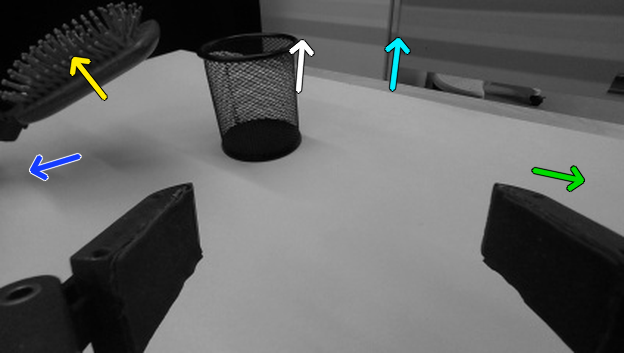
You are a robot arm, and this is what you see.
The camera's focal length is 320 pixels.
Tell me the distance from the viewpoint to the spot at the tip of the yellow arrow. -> roughly 25.5 centimeters
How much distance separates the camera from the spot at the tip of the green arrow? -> roughly 26.5 centimeters
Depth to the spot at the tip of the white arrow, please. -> roughly 162.7 centimeters
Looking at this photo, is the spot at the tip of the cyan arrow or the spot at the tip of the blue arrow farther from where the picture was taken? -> the spot at the tip of the cyan arrow
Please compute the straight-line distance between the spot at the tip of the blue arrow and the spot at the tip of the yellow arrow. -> roughly 12.9 centimeters
